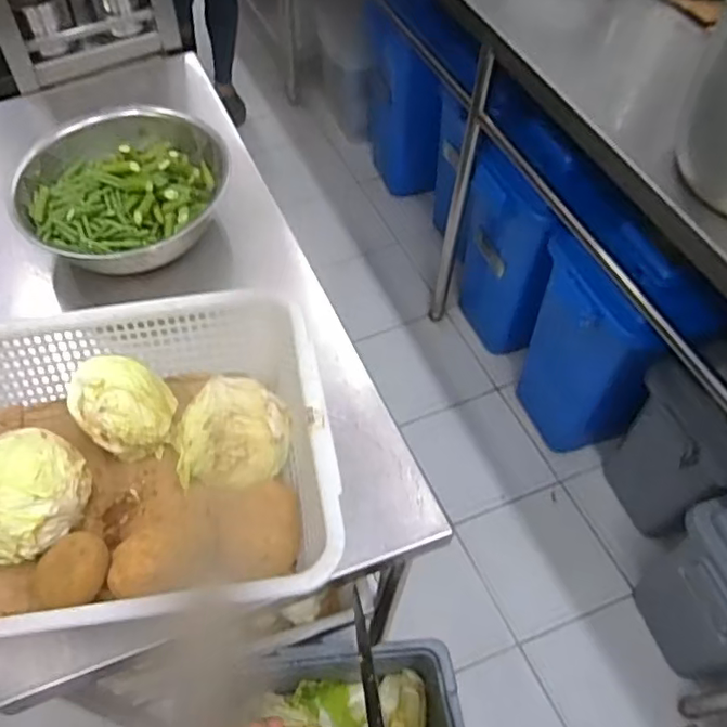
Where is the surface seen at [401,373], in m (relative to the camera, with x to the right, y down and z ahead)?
(0.105, 0.041, 2.029)

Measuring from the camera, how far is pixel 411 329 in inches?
80.80

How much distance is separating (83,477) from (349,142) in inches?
81.66

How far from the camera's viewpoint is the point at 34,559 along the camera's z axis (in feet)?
1.98

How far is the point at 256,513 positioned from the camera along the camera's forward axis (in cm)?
62.5

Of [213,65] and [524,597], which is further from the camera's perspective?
[213,65]

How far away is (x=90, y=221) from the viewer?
84.6 cm

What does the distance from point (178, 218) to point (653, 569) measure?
4.122 feet

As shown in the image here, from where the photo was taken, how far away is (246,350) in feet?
2.53

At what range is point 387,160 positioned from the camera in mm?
2328

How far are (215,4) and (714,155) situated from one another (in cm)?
205.4

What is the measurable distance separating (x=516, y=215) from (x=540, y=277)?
157 mm

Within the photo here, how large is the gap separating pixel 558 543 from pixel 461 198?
2.971 feet

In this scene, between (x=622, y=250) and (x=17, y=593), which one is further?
(x=622, y=250)

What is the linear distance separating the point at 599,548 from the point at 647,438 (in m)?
0.31

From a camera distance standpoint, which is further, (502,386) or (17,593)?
(502,386)

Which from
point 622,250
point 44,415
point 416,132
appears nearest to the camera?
point 44,415

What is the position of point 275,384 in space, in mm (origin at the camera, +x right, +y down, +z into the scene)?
(-110, 28, 783)

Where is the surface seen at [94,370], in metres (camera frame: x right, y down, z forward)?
(-0.299, 0.009, 0.688)

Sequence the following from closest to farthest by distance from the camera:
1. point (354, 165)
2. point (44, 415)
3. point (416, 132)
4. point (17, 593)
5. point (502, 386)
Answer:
point (17, 593) → point (44, 415) → point (502, 386) → point (416, 132) → point (354, 165)

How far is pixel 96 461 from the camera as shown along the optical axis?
0.72 metres

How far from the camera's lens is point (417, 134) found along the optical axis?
7.086 ft

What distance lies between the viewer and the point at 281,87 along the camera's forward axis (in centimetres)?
266.8
